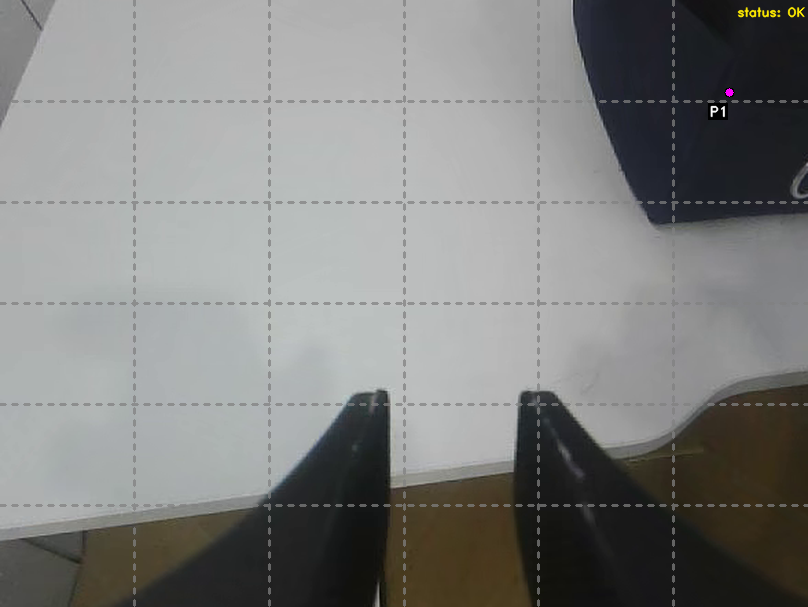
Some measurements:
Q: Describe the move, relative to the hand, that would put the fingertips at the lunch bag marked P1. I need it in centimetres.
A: right 12.3 cm, up 3.5 cm, forward 20.4 cm
